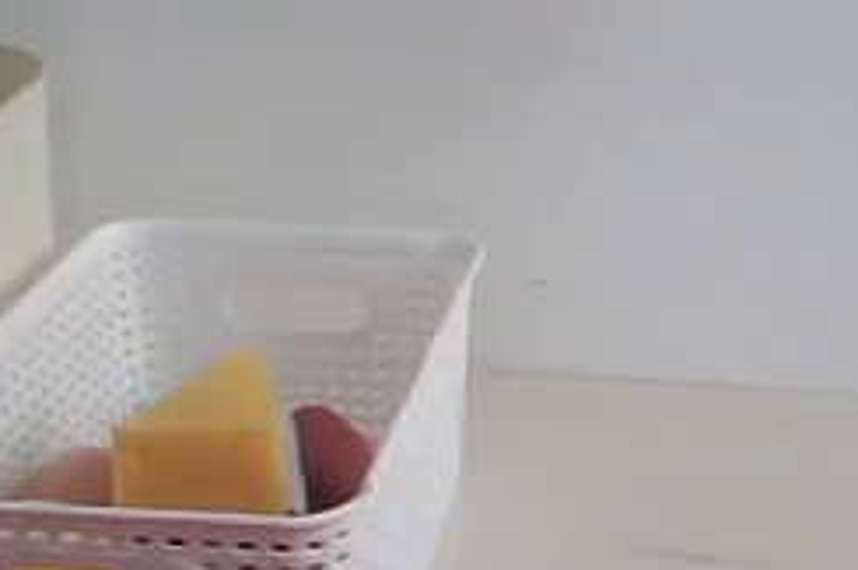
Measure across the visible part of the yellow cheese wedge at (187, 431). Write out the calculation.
Actual size ≈ 5.0 cm
Opposite edges: (117, 431), (292, 431)
Size in pixels = 292 - 117 = 175 px
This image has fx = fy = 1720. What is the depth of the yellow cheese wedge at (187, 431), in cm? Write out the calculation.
Depth = focal length · actual size / size in pixels = 1720 · 5.0 / 175 = 49.1 cm
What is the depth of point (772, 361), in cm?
72.9
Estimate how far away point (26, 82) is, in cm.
64.6
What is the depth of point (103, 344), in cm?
64.1
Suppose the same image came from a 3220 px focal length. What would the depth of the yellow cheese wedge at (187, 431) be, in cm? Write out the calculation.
Depth = focal length · actual size / size in pixels = 3220 · 5.0 / 175 = 92.0 cm
